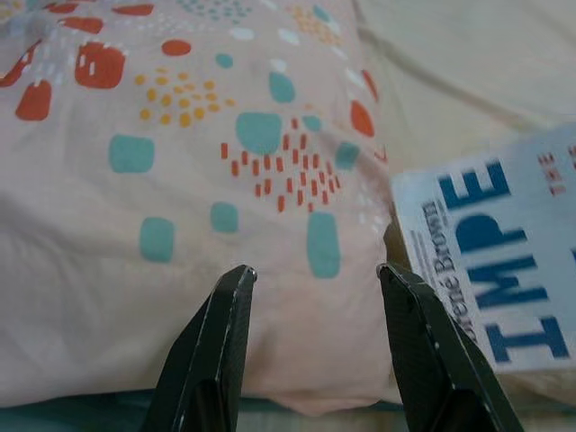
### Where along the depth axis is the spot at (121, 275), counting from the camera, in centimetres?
~18.4 centimetres

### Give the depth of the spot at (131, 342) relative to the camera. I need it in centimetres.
~19.2 centimetres

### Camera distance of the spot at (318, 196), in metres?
~0.217 metres

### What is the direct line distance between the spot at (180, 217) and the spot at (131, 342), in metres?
~0.070 metres

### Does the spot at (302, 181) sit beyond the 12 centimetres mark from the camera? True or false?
true

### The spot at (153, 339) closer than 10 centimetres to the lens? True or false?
false

